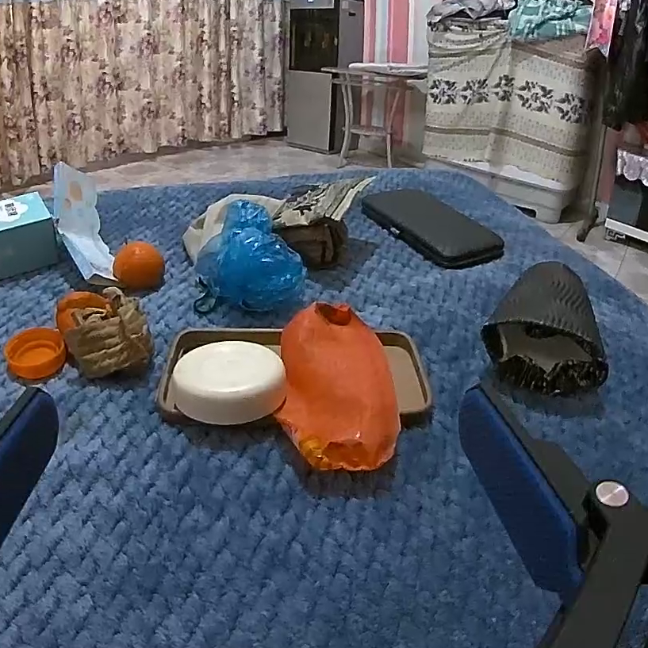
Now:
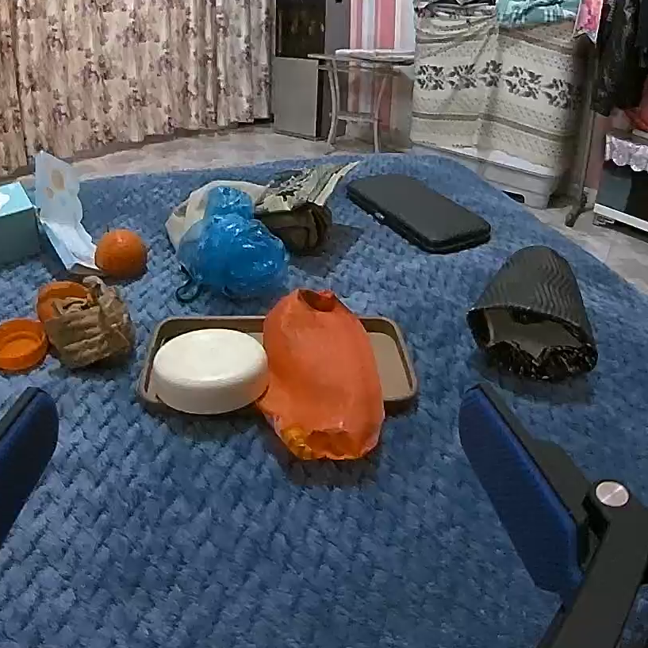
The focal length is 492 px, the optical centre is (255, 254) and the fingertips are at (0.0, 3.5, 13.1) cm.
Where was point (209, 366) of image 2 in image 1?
[228, 378]
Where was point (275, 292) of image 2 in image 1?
[292, 305]
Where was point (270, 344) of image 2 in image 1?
[288, 357]
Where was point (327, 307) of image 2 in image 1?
[343, 320]
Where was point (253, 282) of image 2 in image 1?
[270, 296]
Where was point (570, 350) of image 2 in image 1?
[581, 365]
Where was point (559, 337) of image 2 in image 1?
[571, 351]
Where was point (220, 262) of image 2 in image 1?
[237, 276]
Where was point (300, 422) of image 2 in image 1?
[318, 433]
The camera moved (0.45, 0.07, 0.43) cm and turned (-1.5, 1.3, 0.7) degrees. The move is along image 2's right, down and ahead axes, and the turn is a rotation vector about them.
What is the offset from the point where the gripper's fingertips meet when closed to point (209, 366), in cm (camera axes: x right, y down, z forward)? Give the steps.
Match in image 1: (228, 378)
Lens distortion: small
Without the rotation = (228, 378) rotated by (1.5, -1.3, -0.7) degrees = (218, 365)
Parallax in x = 218 - 209 = 9 px, too small to triangulate
Depth by eye: about 24.6 cm
Right of the camera = (x - centre x) * depth / focal length = (209 - 255) * 24.6 / 492 = -2.3 cm
Down from the camera = (y - centre y) * depth / focal length = (366 - 254) * 24.6 / 492 = 5.6 cm
From the fingertips = (right, down, depth) - fingertips = (-2.3, 5.6, 24.6) - (0.0, 3.5, 13.1) = (-2.3, 2.1, 11.5) cm
If I closed now, would that point be between the fingertips? no
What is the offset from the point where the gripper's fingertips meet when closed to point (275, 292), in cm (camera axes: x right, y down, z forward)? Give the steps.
Match in image 1: (292, 305)
Lens distortion: small
Without the rotation = (292, 305) rotated by (1.5, -1.3, -0.7) degrees = (281, 292)
Parallax in x = 281 - 275 = 6 px, too small to triangulate
Depth by eye: about 35.7 cm
Right of the camera = (x - centre x) * depth / focal length = (275 - 255) * 35.7 / 492 = 1.5 cm
Down from the camera = (y - centre y) * depth / focal length = (292 - 254) * 35.7 / 492 = 2.8 cm
From the fingertips = (right, down, depth) - fingertips = (1.5, 2.8, 35.7) - (0.0, 3.5, 13.1) = (1.5, -0.7, 22.6) cm
If I closed now, would that point be between the fingertips? no
